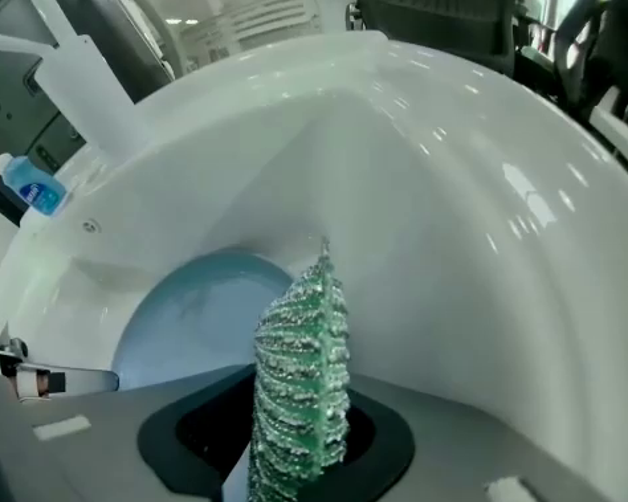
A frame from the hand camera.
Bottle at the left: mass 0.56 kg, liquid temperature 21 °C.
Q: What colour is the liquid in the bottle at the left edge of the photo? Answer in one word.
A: Blue
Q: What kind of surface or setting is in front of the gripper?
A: It is in front of a glossy white basin that looks like a sink.
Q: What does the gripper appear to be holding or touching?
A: A green, glittery, ridged object
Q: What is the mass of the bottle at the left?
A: The bottle's mass is 0.56 kg.
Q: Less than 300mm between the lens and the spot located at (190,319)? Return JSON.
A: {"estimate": true}
